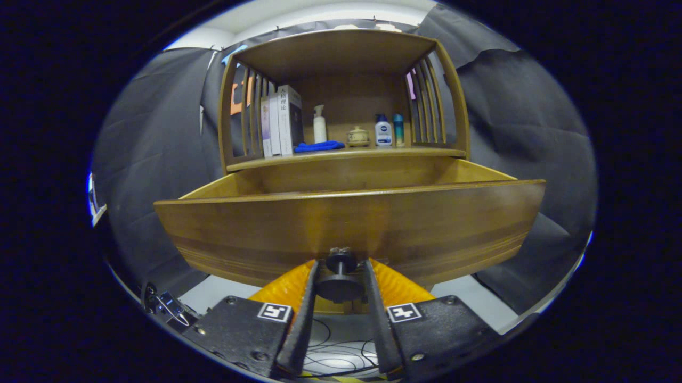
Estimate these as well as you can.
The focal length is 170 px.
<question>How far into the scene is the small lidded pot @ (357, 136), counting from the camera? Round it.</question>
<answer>0.55 m</answer>
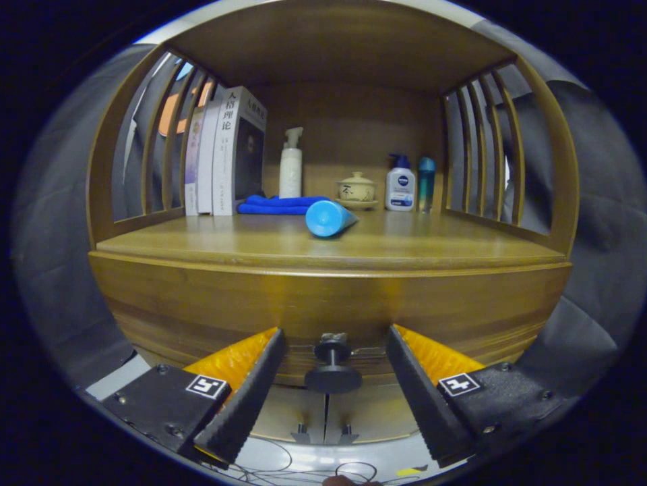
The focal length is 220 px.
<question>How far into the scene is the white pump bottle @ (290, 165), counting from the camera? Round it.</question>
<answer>0.41 m</answer>
